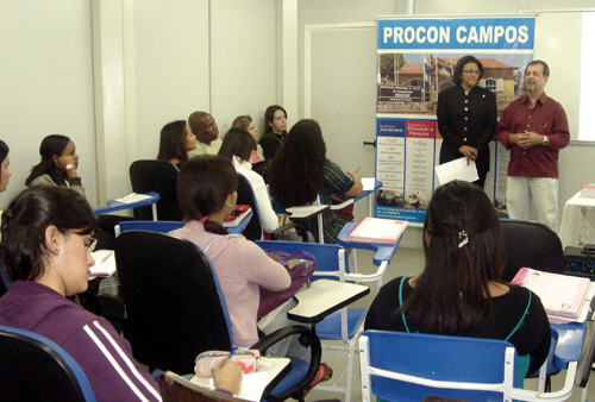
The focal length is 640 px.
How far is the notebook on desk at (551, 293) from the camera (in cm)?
222.0
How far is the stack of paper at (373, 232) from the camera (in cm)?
291.1
